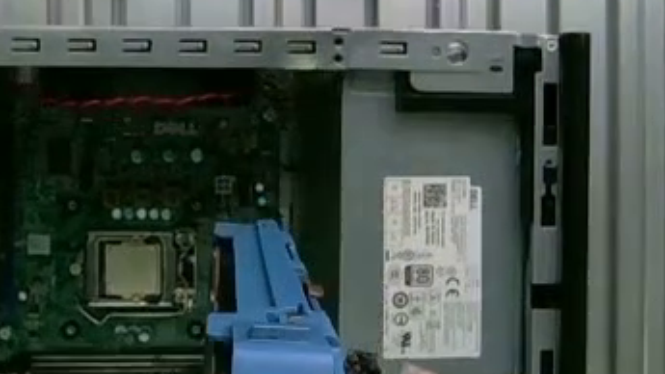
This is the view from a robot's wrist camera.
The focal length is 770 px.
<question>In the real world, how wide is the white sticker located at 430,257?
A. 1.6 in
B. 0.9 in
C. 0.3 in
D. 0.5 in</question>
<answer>A</answer>
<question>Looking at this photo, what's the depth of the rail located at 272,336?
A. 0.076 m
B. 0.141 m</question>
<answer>B</answer>
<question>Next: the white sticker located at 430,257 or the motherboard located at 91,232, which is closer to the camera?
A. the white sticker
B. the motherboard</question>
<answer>A</answer>
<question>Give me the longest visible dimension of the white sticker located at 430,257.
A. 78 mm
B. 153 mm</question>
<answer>A</answer>
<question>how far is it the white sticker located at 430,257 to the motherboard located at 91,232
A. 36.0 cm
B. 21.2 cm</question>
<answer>B</answer>
